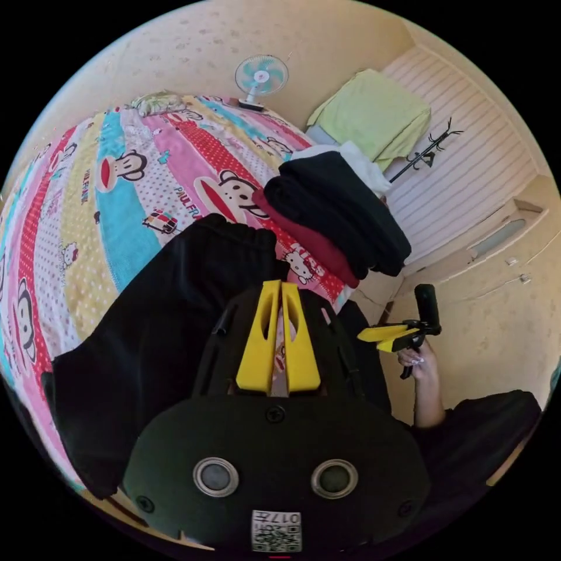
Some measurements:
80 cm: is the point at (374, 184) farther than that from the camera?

Nope.

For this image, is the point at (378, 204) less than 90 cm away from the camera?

Yep.

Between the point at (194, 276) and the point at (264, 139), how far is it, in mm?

Approximately 794 mm.

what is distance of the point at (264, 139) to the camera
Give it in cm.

Approximately 61.2 cm.

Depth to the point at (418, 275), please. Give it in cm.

Approximately 188.8 cm.

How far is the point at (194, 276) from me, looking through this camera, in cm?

Approximately 25.2 cm.

